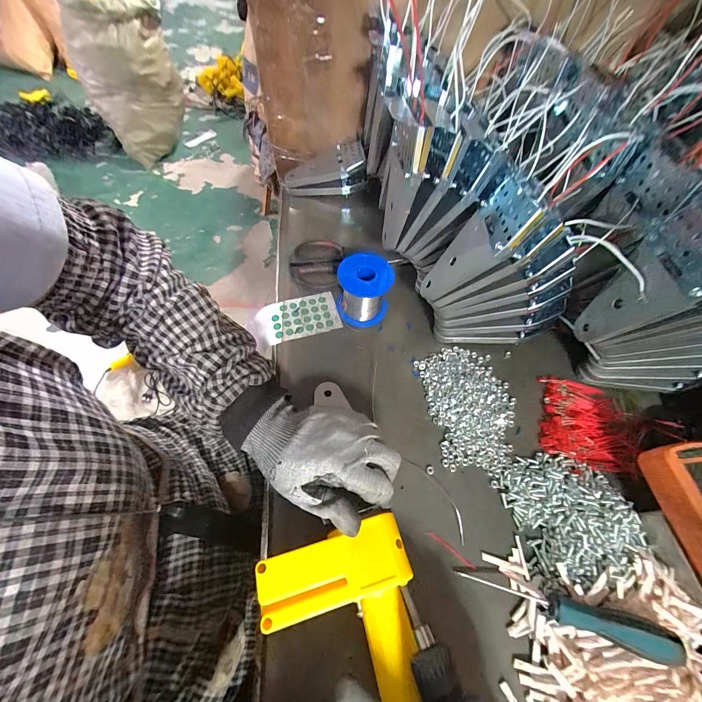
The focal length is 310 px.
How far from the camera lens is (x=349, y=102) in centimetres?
45.4

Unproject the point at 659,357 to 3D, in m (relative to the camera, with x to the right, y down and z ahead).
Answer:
(0.315, 0.007, 0.314)

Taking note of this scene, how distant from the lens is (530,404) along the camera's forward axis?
36.2 cm

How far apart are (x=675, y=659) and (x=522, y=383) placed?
23.9 cm

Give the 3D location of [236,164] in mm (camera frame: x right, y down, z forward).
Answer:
(-772, -1253, 2069)

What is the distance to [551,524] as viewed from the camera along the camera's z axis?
0.288 metres

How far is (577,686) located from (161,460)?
1.377 ft

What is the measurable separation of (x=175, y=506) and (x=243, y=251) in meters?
1.579

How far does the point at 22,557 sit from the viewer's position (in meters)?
0.142

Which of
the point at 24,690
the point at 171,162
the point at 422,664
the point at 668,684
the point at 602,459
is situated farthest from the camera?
the point at 171,162

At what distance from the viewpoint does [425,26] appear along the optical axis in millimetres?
352

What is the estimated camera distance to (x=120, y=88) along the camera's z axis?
1826mm

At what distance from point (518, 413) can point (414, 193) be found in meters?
0.265

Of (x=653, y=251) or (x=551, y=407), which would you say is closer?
(x=653, y=251)

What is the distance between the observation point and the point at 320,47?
0.402 metres

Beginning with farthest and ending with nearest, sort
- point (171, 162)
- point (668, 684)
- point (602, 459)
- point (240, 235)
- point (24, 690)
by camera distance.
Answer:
point (171, 162), point (240, 235), point (602, 459), point (668, 684), point (24, 690)

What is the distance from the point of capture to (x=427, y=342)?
38.8cm

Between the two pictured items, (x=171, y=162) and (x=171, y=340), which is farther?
(x=171, y=162)

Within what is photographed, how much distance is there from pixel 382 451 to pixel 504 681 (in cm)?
20.1

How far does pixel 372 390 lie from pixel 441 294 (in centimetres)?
13.0

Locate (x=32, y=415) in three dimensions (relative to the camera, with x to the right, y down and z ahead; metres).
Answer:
(-0.167, 0.034, 0.161)

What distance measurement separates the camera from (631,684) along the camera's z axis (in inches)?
8.95

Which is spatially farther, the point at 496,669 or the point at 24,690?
the point at 496,669
